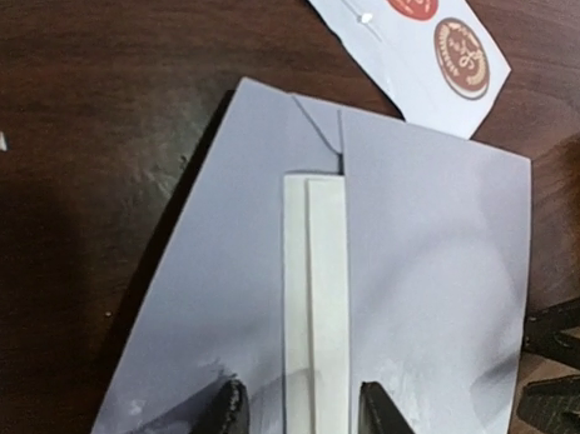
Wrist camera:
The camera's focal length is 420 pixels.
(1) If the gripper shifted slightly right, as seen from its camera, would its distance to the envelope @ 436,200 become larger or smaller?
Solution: Smaller
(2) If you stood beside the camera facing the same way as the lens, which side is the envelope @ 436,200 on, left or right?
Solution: Right
